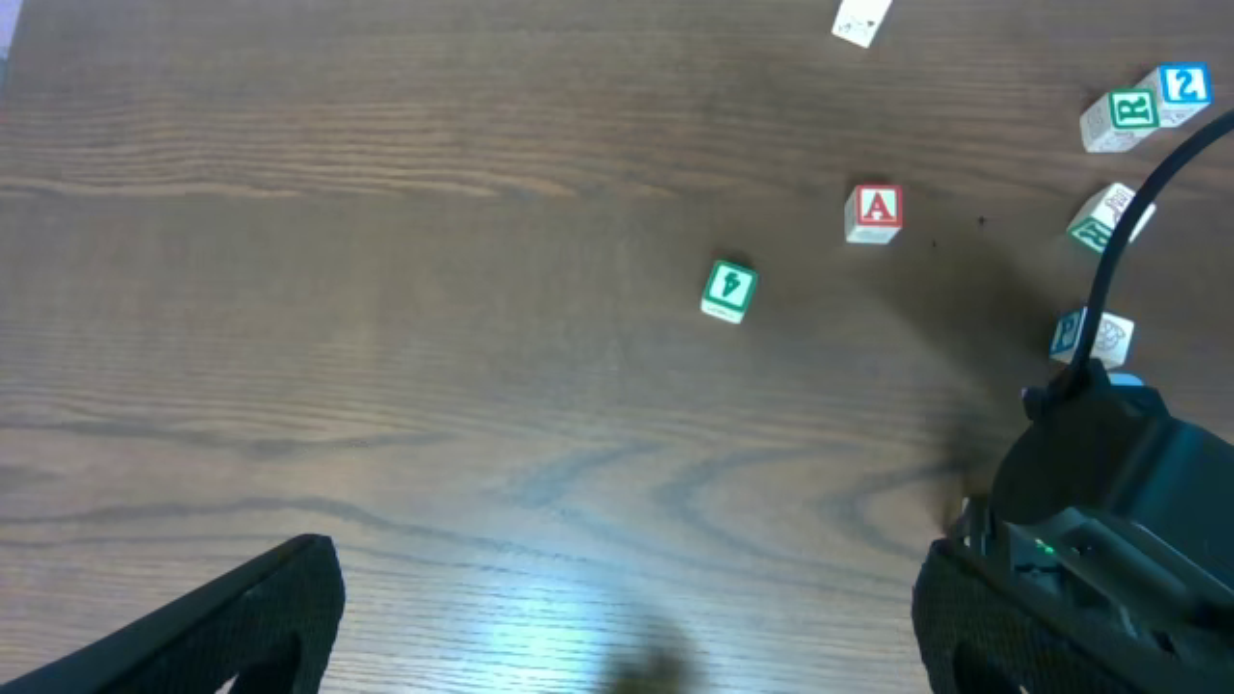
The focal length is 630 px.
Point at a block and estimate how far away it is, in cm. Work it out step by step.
Location: (735, 280)
Endpoints: (719, 318), (737, 265)
Apparent size = √((737 - 719)² + (318 - 265)²) = 56 px
Real size ≈ 3.8 cm
Distance = focal length × real size / apparent size = 630 × 3.8 / 56 = 42.8 cm
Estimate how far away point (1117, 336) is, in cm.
38.5
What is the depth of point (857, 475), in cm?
41.1
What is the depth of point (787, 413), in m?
0.423
